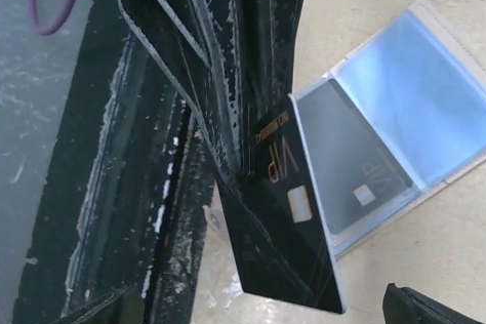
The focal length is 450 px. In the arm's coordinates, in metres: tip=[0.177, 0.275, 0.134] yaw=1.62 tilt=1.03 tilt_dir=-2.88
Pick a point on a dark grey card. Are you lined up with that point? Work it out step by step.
Dark grey card: at (351, 166)
Where the gripper would land, going straight down: (333, 283)
Error right in the picture ~ 0.013 m
Error up in the picture ~ 0.067 m
Picture right, in the arm's axes = (cos(yaw), sin(yaw)) = (cos(1.62), sin(1.62)) = (-0.049, 0.999)
Picture up, in the arm's axes = (-sin(yaw), cos(yaw)) = (-0.999, -0.049)
Move = error right * picture right + error up * picture up = 0.013 * (-0.049, 0.999) + 0.067 * (-0.999, -0.049) = (-0.068, 0.010) m
Target = tip + move = (0.177, 0.275) + (-0.068, 0.010) = (0.109, 0.285) m
Length of the move = sqrt((-0.068)**2 + 0.010**2) = 0.069 m
Lined up (within 0.02 m)? 0.069 >= 0.02, so no
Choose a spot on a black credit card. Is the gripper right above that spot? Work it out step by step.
Black credit card: at (282, 218)
Where the gripper would land, going straight down: (333, 283)
Error right in the picture ~ 0.015 m, ignoring height (the point only appears left of the landing spot because of the viewpoint)
Error up in the picture ~ 0.017 m
Picture right, in the arm's axes = (cos(yaw), sin(yaw)) = (cos(1.62), sin(1.62)) = (-0.049, 0.999)
Picture up, in the arm's axes = (-sin(yaw), cos(yaw)) = (-0.999, -0.049)
Move = error right * picture right + error up * picture up = 0.015 * (-0.049, 0.999) + 0.017 * (-0.999, -0.049) = (-0.018, 0.014) m
Target = tip + move = (0.177, 0.275) + (-0.018, 0.014) = (0.159, 0.289) m
Length of the move = sqrt((-0.018)**2 + 0.014**2) = 0.023 m
Lined up (within 0.02 m)? 0.023 >= 0.02, so no
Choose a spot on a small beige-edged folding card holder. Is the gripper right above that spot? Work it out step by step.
Small beige-edged folding card holder: at (432, 86)
Where the gripper would land, going straight down: (333, 283)
Error right in the picture ~ 0.061 m
Error up in the picture ~ 0.111 m
Picture right, in the arm's axes = (cos(yaw), sin(yaw)) = (cos(1.62), sin(1.62)) = (-0.049, 0.999)
Picture up, in the arm's axes = (-sin(yaw), cos(yaw)) = (-0.999, -0.049)
Move = error right * picture right + error up * picture up = 0.061 * (-0.049, 0.999) + 0.111 * (-0.999, -0.049) = (-0.114, 0.056) m
Target = tip + move = (0.177, 0.275) + (-0.114, 0.056) = (0.063, 0.331) m
Length of the move = sqrt((-0.114)**2 + 0.056**2) = 0.127 m
Lined up (within 0.02 m)? 0.127 >= 0.02, so no
